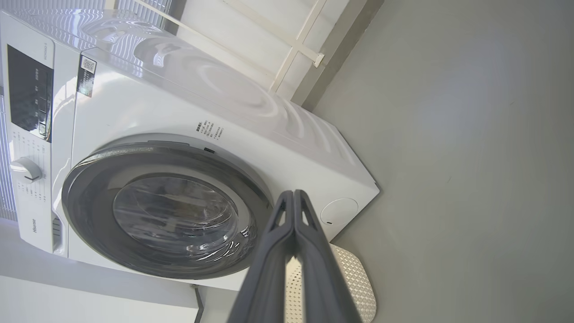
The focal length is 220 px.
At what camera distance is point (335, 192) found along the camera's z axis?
20.62 inches

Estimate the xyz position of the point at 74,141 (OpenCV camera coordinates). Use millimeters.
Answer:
(-386, -35, 385)

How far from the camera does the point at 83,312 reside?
48.26 inches

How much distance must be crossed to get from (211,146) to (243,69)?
0.766 metres

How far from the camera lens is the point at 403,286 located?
1.428 feet

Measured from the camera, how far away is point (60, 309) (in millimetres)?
1178

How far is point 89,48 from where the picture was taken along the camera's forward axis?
333mm

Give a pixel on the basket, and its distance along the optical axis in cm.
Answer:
(354,274), 48.3 cm

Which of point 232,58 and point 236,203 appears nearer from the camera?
point 236,203

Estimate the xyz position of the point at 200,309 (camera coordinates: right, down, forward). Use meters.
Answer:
(-0.585, 1.009, 1.461)

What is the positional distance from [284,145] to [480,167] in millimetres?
365

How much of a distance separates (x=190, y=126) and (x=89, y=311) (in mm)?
1632

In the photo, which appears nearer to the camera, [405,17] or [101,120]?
[101,120]

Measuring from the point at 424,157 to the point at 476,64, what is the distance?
22.5cm

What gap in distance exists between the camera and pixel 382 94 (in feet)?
2.309

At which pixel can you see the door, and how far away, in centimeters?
(90, 193), 40.6 centimeters

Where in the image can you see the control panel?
(29, 98)

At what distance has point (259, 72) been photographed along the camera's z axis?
1.073m

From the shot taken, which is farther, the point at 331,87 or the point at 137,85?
the point at 331,87

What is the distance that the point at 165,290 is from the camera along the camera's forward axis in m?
1.475
